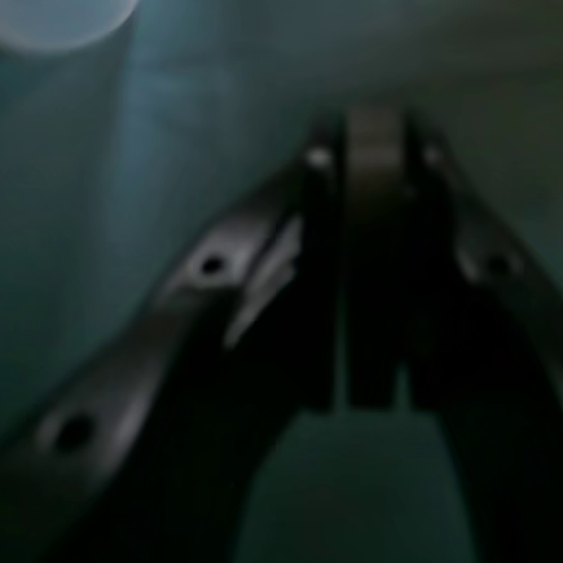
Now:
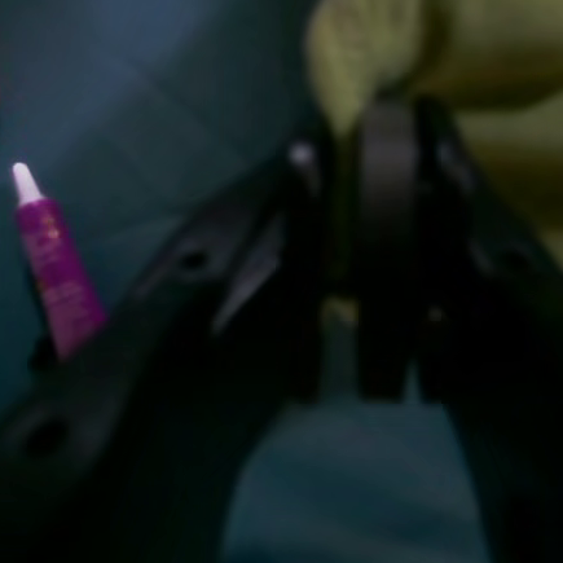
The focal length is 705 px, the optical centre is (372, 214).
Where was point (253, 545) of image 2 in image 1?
out of view
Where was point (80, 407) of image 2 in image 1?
on the gripper
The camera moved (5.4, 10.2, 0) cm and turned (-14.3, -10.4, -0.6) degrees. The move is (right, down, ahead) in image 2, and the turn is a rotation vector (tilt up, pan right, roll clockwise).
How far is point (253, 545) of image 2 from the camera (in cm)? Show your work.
In image 1: out of view, so can't triangulate
Estimated depth ≈ 24.0 cm
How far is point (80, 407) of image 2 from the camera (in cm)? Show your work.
In image 1: it moves with the camera, so can't triangulate
Estimated depth ≈ 6.4 cm
